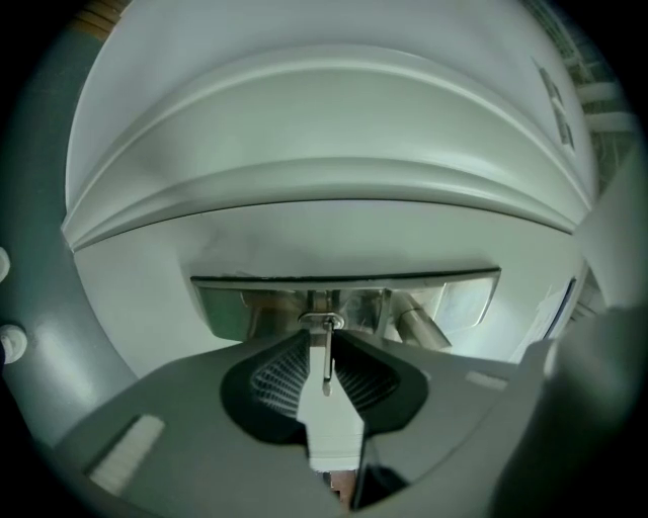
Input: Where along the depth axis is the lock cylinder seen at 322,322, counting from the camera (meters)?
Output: It's about 0.124 m away.
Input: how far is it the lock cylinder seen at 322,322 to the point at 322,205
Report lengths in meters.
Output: approx 0.093 m
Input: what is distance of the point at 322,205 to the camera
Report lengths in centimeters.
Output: 10.0 cm or so.
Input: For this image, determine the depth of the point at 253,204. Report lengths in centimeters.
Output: 10.3 cm, roughly.
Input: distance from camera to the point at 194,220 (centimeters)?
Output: I'd estimate 10.4 cm.
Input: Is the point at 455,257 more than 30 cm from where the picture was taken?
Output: No
